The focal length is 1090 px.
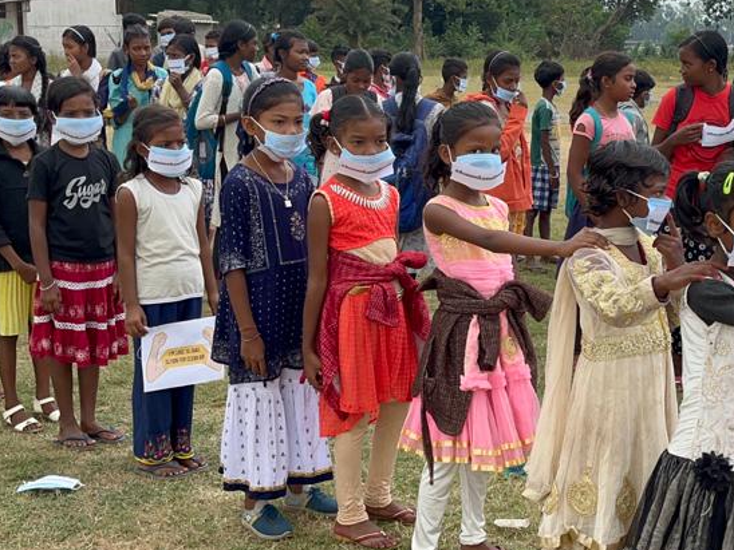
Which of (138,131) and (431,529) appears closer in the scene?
(431,529)

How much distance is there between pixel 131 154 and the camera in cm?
471

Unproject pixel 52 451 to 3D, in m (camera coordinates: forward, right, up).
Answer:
(5.24, -1.45, -0.83)

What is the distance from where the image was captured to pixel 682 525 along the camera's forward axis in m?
2.80

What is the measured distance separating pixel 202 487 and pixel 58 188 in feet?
4.77

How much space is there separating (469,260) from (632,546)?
3.68 feet

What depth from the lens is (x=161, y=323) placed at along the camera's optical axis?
15.5 feet

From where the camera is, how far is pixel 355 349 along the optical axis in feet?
12.6

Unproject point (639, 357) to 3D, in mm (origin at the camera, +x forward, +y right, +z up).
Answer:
(3128, 801, -244)

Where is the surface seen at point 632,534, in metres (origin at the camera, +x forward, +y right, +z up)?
(2.94, 0.73, -0.72)

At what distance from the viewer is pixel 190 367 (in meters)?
4.63

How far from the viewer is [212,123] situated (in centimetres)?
748

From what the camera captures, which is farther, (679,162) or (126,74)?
(126,74)

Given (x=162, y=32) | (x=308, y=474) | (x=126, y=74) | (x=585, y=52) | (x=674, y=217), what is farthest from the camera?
(x=585, y=52)

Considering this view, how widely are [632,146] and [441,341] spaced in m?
0.94

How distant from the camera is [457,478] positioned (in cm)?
453

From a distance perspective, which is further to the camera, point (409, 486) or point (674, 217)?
point (409, 486)

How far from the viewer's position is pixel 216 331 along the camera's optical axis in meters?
4.22

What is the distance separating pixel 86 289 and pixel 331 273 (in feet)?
5.43

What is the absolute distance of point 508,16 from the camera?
150ft

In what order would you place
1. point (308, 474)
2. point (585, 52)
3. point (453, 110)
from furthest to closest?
1. point (585, 52)
2. point (308, 474)
3. point (453, 110)

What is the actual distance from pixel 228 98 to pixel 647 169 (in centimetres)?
485

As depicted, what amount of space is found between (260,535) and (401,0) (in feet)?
142
